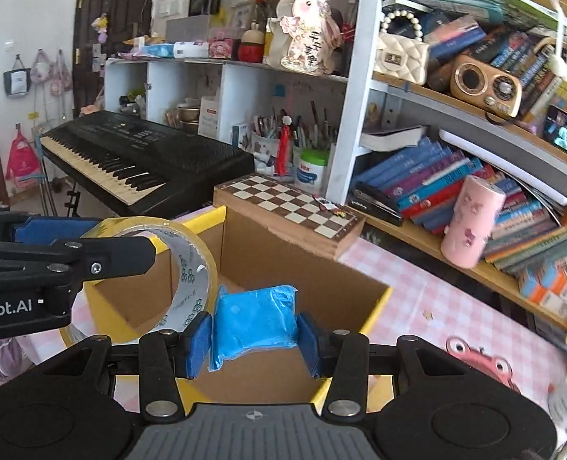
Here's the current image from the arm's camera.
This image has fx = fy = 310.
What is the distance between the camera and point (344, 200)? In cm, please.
approximately 65.5 cm
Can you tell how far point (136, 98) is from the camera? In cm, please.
approximately 108.9 cm
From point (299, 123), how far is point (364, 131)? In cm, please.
approximately 33.1 cm
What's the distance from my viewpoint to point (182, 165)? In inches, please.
approximately 28.1 in
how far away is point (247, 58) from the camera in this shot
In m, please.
approximately 0.712 m
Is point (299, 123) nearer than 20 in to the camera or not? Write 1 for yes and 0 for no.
0
